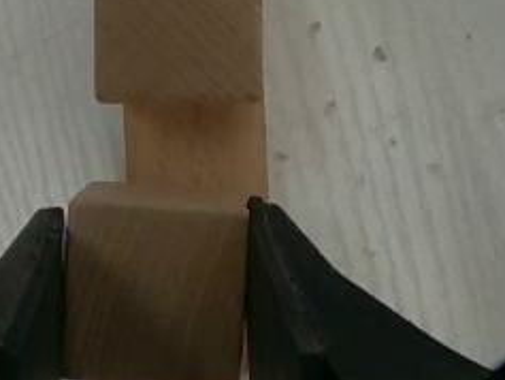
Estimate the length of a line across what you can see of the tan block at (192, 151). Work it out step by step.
True span: about 2.7 cm
Edges: (126, 151), (265, 151)
Span in pixels = 265 - 126 = 139 px
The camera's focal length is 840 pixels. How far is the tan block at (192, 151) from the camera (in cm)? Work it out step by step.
Distance from the camera = focal length * true span / span in pixels = 840 * 2.7 / 139 = 16.3 cm
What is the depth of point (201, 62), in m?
0.155
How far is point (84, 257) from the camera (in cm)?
14.3
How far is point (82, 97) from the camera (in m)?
0.192
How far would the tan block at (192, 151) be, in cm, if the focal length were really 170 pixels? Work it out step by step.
Distance from the camera = focal length * true span / span in pixels = 170 * 2.7 / 139 = 3.3 cm
